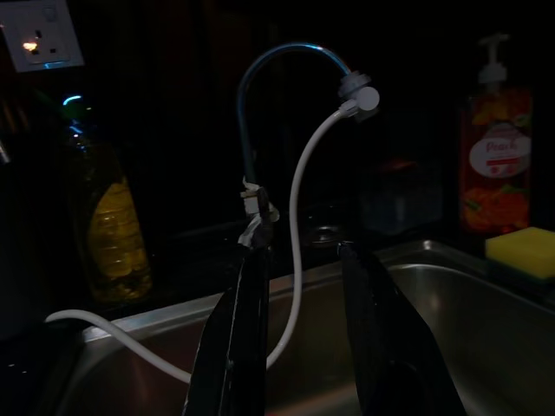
the tap at (x=245, y=130) depth estimate: 49.1 cm
the yellow sponge at (x=520, y=250) depth estimate: 40.7 cm
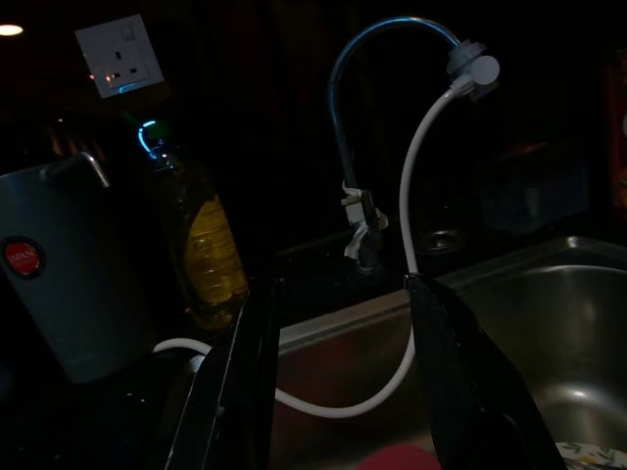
the surface at (x=208, y=219) depth estimate: 49.8 cm
the surface at (x=397, y=330) depth estimate: 49.2 cm
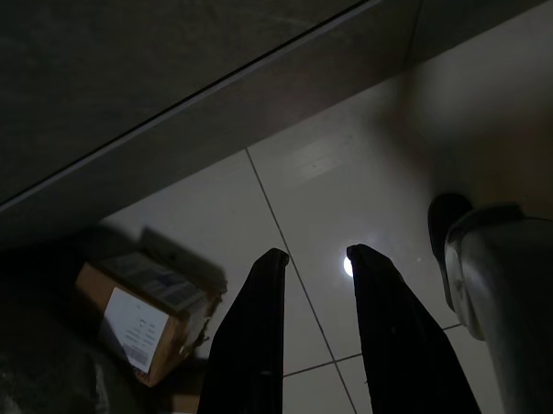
the cardboard box at (x=144, y=315) depth estimate: 57.4 cm
the surface at (x=398, y=205) depth estimate: 64.1 cm
